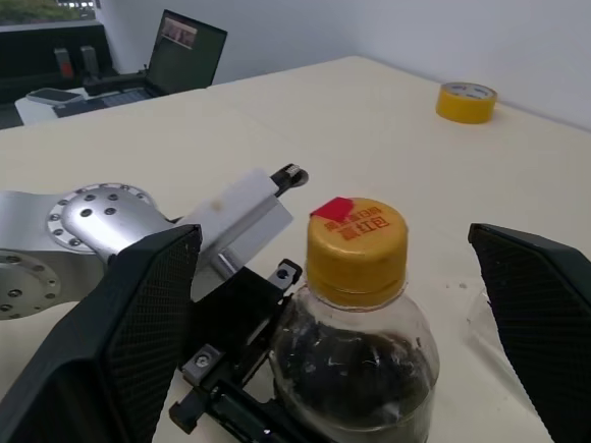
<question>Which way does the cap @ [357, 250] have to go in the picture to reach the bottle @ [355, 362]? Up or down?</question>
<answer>Down.</answer>
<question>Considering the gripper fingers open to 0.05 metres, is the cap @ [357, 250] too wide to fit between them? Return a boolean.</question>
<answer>False</answer>
